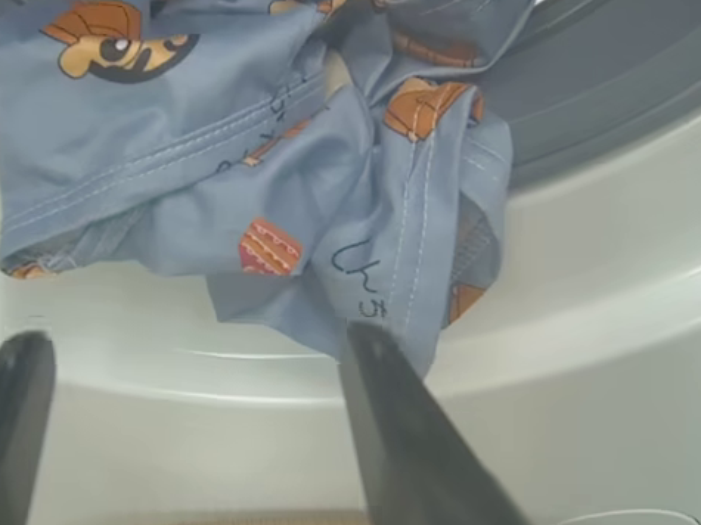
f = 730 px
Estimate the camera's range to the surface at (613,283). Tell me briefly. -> The camera is 269 millimetres from the surface at (613,283).
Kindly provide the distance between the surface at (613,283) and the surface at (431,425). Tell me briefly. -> Somewhere around 201 millimetres.
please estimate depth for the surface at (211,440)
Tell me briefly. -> Estimated at 287 millimetres.
